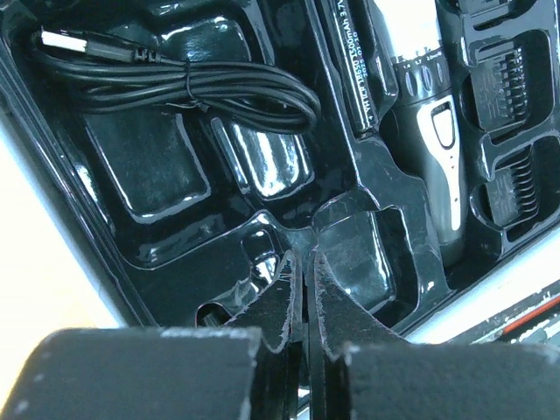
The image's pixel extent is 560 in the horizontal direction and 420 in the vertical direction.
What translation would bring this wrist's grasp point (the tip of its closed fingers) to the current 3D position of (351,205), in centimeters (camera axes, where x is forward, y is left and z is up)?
(2.9, -2.4, 2.1)

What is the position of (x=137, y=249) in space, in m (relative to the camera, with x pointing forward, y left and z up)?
(0.159, 0.058, -0.016)

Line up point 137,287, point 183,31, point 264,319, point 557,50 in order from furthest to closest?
point 557,50 → point 183,31 → point 137,287 → point 264,319

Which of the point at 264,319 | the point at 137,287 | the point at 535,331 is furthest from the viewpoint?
the point at 535,331

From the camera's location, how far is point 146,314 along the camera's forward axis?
142mm

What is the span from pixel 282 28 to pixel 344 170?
67 millimetres

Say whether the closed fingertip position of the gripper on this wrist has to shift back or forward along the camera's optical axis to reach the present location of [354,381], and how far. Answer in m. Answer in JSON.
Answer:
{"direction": "back", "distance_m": 0.116}

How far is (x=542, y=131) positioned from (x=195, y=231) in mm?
202

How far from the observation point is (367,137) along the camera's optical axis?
0.169 meters

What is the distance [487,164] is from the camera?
0.198 m

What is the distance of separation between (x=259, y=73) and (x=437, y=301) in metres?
0.148

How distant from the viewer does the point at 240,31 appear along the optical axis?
0.173m

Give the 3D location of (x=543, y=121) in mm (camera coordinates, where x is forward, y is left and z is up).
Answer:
(207, -153, 52)

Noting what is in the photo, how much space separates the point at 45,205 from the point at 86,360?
102 millimetres

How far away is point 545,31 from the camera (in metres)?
0.192

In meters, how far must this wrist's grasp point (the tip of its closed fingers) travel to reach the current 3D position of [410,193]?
0.069

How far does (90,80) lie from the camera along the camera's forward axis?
0.137m

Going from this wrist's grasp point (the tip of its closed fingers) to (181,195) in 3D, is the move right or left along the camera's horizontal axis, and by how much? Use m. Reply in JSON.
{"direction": "left", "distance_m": 0.056}

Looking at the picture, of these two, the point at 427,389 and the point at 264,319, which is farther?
the point at 264,319

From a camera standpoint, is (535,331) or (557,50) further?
(535,331)

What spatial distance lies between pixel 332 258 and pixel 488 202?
10.5 centimetres

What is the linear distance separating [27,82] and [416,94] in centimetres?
15.2

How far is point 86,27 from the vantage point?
142 mm

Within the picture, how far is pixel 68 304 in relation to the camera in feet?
0.600

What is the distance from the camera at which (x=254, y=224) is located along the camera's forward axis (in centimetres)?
15.4

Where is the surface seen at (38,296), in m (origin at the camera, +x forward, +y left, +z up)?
(0.178, 0.109, -0.039)
